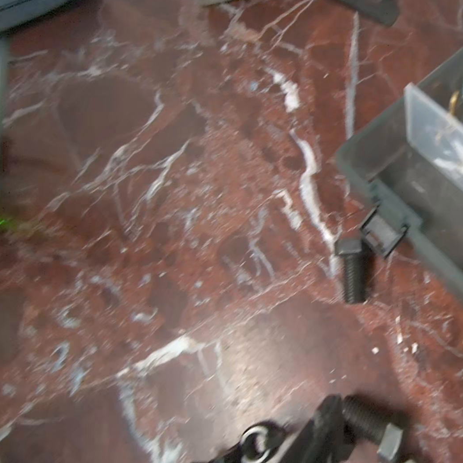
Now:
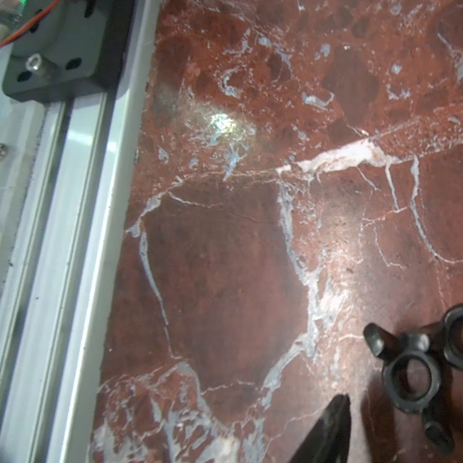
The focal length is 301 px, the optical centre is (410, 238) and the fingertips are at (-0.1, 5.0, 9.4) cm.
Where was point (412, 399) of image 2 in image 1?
out of view
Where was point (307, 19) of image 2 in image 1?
[130, 258]
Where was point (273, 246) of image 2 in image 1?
[120, 432]
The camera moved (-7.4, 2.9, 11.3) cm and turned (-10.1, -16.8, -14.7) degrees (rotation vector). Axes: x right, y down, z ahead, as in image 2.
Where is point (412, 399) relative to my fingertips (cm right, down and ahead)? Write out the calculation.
Same point in image 1: out of view, so can't triangulate
Depth: about 9.8 cm
Right of the camera: about 0.1 cm
Down from the camera: about 4.9 cm
Offset = (right, down, depth) - fingertips = (0.1, 4.9, 9.8) - (-0.1, 5.0, 9.4) = (0.2, -0.1, 0.4) cm
If I closed now, would that point be between the fingertips? yes
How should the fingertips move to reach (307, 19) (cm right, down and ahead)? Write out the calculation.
Same point in image 1: (130, 258)
Lens distortion: small, but non-square pixels can throw off triangulation
Depth: about 14.8 cm
Right of the camera: about -5.1 cm
Down from the camera: about -10.1 cm
Offset = (right, down, depth) - fingertips = (-5.1, -10.1, 14.8) - (-0.1, 5.0, 9.4) = (-5.0, -15.1, 5.4) cm
If I closed now, would that point be between the fingertips? no
